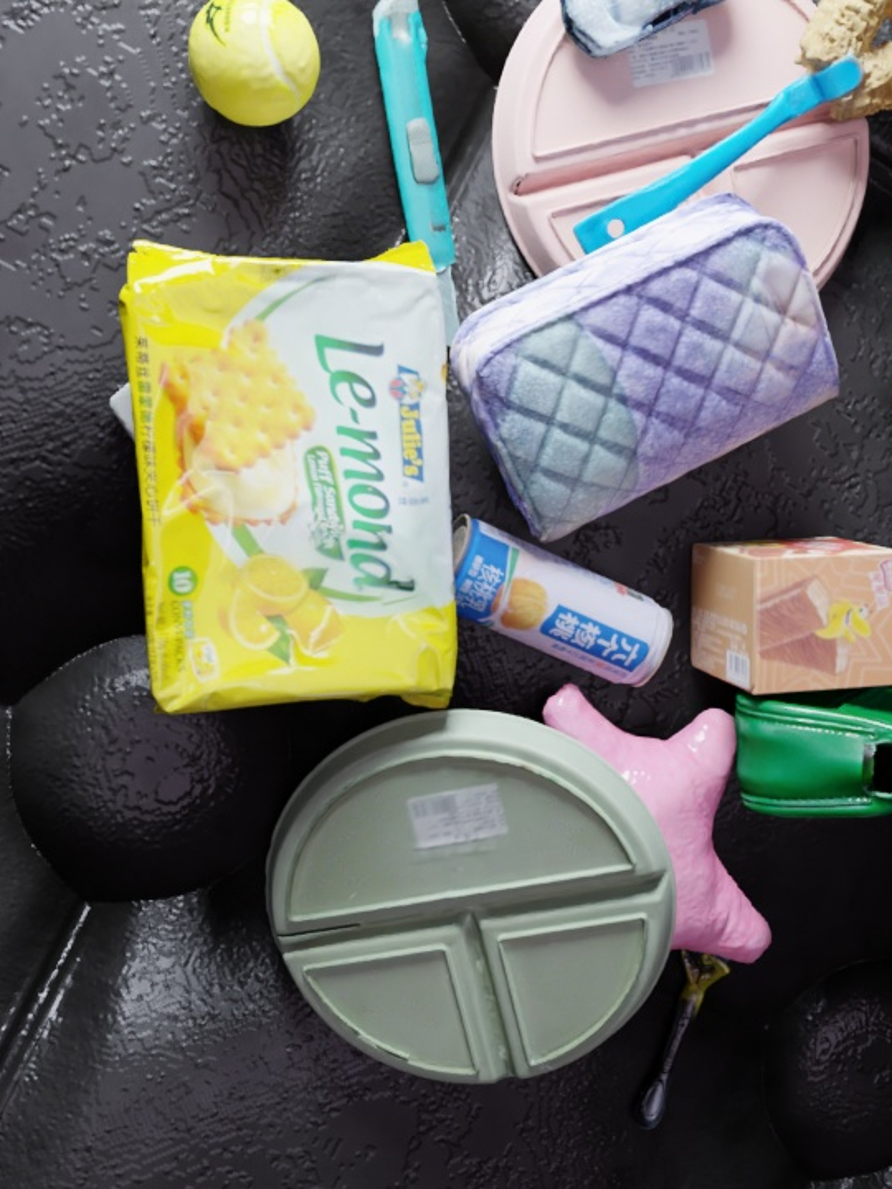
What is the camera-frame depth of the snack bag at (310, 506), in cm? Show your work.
Edge pixels: (290, 259), (290, 703)
Actual span across the line of sight ≈ 22.7 cm
Span in the image = 703 − 259 = 444 px
Focal length ≈ 1520 px
Distance = focal length × actual span ÷ span in the image = 1520 × 22.7 ÷ 444 = 77.7 cm
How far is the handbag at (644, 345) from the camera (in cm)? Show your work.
Edge pixels: (487, 441), (811, 276)
Actual span across the line of sight ≈ 19.6 cm
Span in the image = √((811 − 487)² + (441 − 276)²) = 364 px
Distance = focal length × actual span ÷ span in the image = 1520 × 19.6 ÷ 364 = 81.8 cm
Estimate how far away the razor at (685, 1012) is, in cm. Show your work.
Edge pixels: (713, 955), (637, 1123)
Actual span across the line of sight ≈ 11.3 cm
Span in the image = √((713 − 637)² + (1123 − 955)²) = 184 px
Distance = focal length × actual span ÷ span in the image = 1520 × 11.3 ÷ 184 = 93.3 cm
